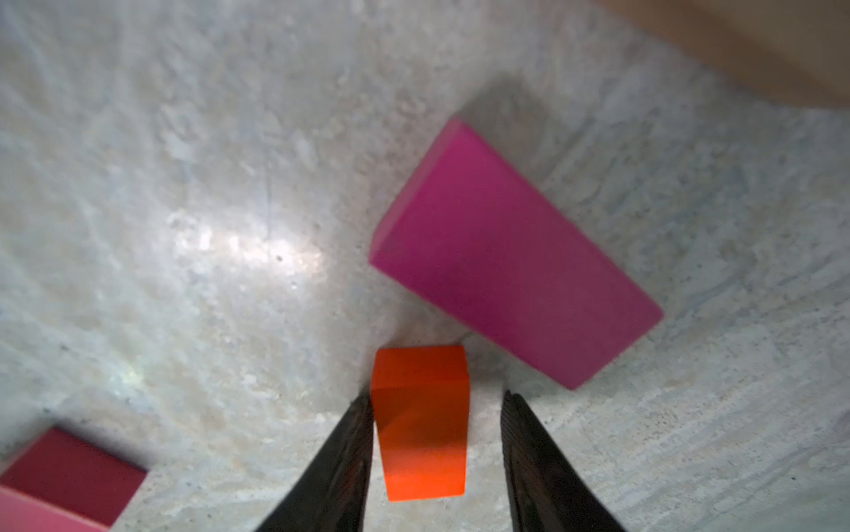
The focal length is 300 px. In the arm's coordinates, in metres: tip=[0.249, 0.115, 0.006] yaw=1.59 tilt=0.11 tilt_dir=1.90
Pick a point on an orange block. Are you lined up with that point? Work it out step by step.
Orange block: at (421, 428)
Going straight down, the gripper lands at: (433, 433)
Offset right in the picture ≈ -0.004 m
Offset up in the picture ≈ 0.012 m
Picture right, in the arm's axes = (cos(yaw), sin(yaw)) = (cos(1.59), sin(1.59)) = (-0.019, 1.000)
Picture up, in the arm's axes = (-sin(yaw), cos(yaw)) = (-1.000, -0.019)
Move = offset right · picture right + offset up · picture up = -0.004 · (-0.019, 1.000) + 0.012 · (-1.000, -0.019) = (-0.012, -0.004) m
Goal = tip + move = (0.249, 0.115) + (-0.012, -0.004) = (0.237, 0.111) m
Distance to move = √((-0.012)² + (-0.004)²) = 0.013 m
Lined up (within 0.02 m)? 0.013 < 0.02, so yes
